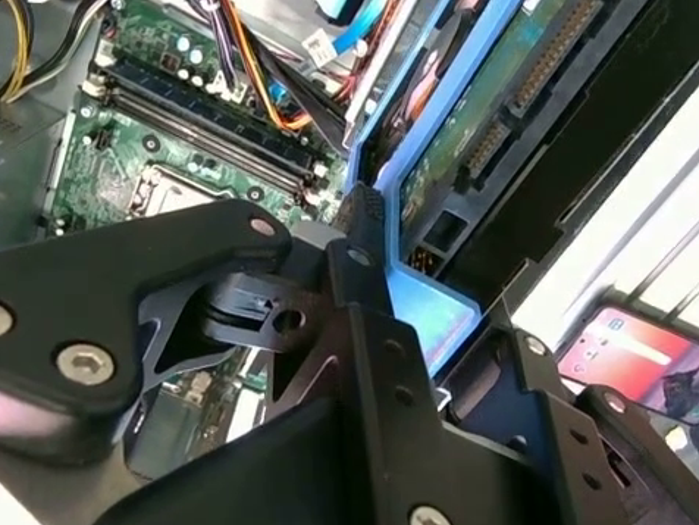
* **camera depth of the spot at pixel [394, 230]:** 6 inches
* **depth reading for the spot at pixel [166, 400]:** 18 inches
* **the spot at pixel [576, 500]/the spot at pixel [489, 172] closer to camera:** the spot at pixel [576, 500]
* **front-most of the spot at pixel [687, 127], the spot at pixel [348, 440]:** the spot at pixel [348, 440]
* **depth reading for the spot at pixel [207, 138]:** 15 inches
* **the spot at pixel [576, 500]–the spot at pixel [394, 230] distance:** 3 inches
* **real distance the spot at pixel [348, 440] to the spot at pixel [207, 138]:** 13 inches
